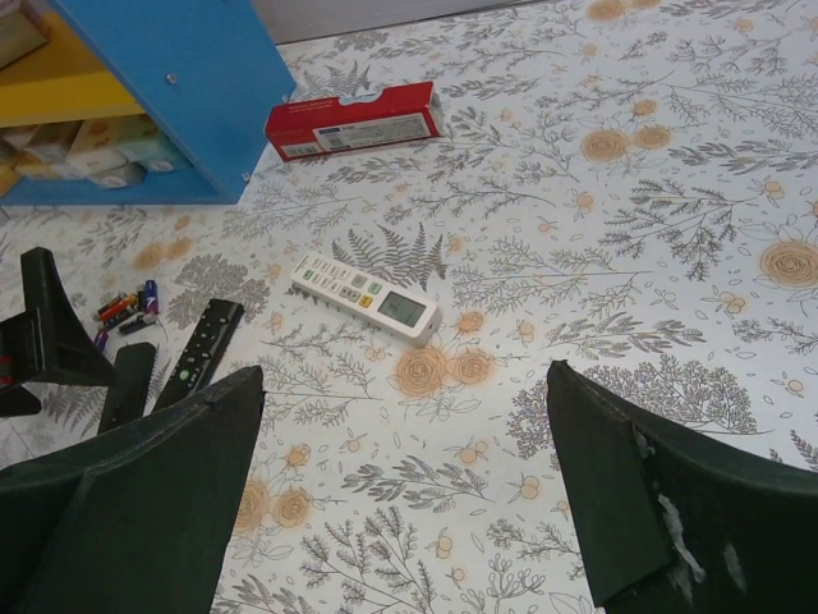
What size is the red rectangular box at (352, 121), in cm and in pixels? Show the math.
Actual size ≈ 18.8 cm
Opposite edges: (267, 135), (440, 107)
Size in the image = √((440 - 267)² + (135 - 107)²) = 175 px
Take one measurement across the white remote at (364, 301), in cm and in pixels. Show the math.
Actual size ≈ 3.4 cm
Opposite edges: (358, 314), (375, 278)
Size in the image = √((375 - 358)² + (314 - 278)²) = 40 px
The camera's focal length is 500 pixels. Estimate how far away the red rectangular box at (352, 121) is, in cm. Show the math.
Distance from the camera = focal length · actual size / size in the image = 500 · 18.8 / 175 = 53.7 cm
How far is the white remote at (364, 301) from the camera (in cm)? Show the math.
Distance from the camera = focal length · actual size / size in the image = 500 · 3.4 / 40 = 42.5 cm
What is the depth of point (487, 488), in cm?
34.1
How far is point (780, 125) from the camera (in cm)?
40.8
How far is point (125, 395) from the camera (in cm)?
46.1
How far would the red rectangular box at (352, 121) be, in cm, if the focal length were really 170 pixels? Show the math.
Distance from the camera = focal length · actual size / size in the image = 170 · 18.8 / 175 = 18.3 cm
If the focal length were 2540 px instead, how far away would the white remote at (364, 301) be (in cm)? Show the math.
Distance from the camera = focal length · actual size / size in the image = 2540 · 3.4 / 40 = 215.9 cm
